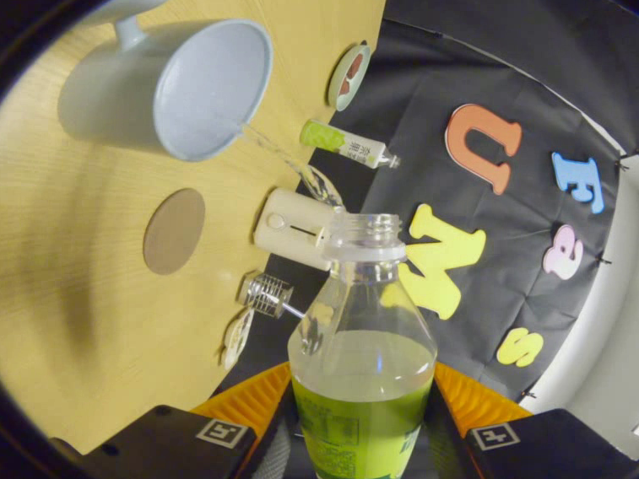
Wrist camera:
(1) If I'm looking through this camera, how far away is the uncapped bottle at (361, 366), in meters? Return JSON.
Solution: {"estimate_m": 0.084}
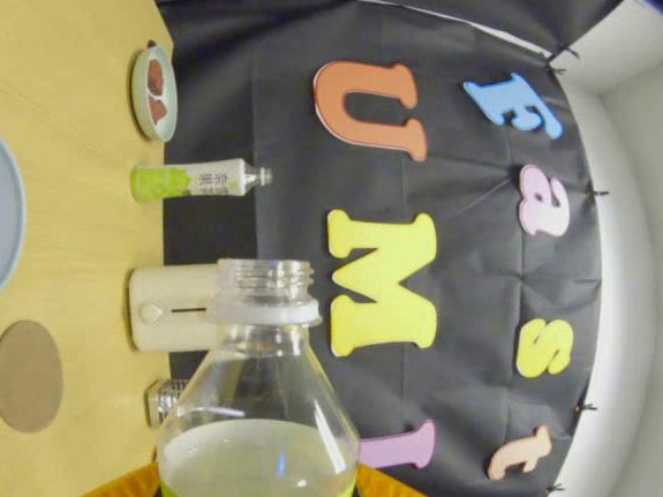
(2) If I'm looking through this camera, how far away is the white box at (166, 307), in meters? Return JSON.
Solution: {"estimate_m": 0.438}
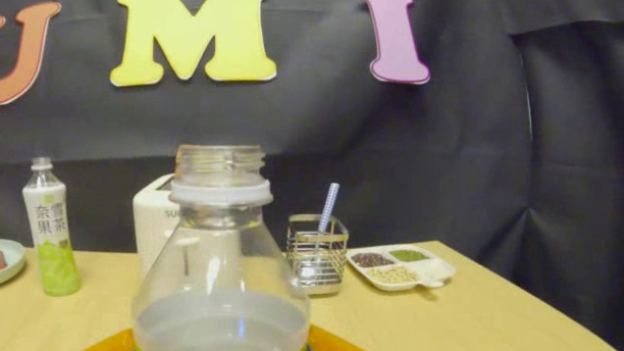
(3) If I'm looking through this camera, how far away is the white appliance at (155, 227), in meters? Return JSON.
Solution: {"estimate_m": 0.310}
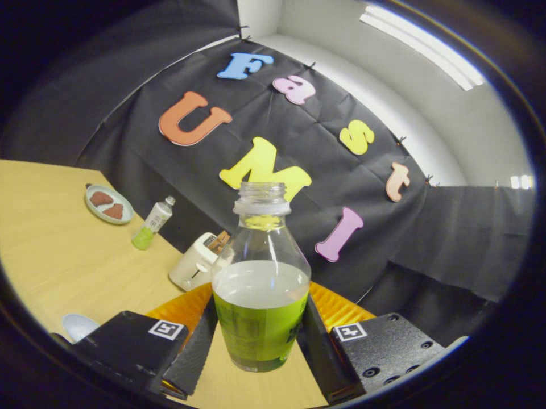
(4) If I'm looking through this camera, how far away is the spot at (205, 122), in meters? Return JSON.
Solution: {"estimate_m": 0.714}
